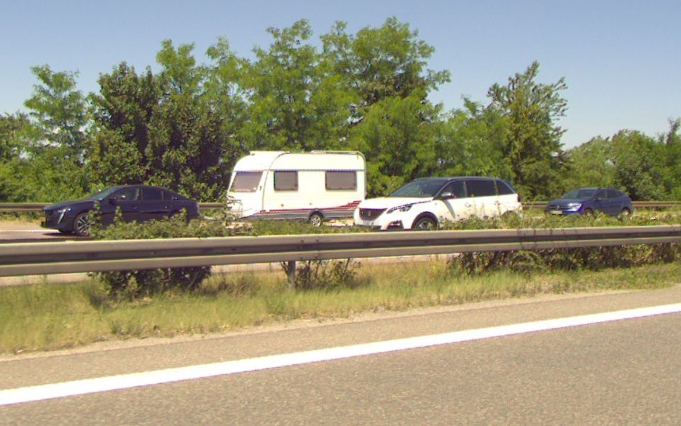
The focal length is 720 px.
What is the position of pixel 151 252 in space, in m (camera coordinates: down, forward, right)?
(0.41, 7.39, -1.99)

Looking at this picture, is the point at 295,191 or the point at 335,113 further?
the point at 335,113

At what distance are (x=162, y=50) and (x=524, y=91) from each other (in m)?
24.4

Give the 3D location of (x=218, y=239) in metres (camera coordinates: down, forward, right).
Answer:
(0.30, 7.94, -1.37)

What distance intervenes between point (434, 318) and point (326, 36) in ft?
132

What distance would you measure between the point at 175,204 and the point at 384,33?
39.6m

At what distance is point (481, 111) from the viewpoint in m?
47.1

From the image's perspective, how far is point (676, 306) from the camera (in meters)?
9.05

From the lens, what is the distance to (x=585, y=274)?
1128 centimetres

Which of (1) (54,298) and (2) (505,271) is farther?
(2) (505,271)

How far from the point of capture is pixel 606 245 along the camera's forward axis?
42.2 feet

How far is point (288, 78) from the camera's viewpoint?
36.5 metres

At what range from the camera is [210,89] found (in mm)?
33574

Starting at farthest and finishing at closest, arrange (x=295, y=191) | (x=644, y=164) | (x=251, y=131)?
(x=644, y=164)
(x=251, y=131)
(x=295, y=191)

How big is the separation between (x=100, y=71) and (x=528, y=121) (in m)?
26.7

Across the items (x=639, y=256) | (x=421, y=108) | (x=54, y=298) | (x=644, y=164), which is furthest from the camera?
(x=644, y=164)

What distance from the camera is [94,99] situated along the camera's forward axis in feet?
106

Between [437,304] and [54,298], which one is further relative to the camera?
[437,304]

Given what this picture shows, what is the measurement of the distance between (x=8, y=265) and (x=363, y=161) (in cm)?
1891

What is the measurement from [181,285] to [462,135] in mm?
35826

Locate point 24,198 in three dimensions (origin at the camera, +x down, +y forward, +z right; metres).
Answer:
(-0.45, 23.91, -11.09)

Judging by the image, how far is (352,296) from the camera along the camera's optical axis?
27.5 ft

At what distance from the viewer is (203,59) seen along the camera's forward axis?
34.9 metres
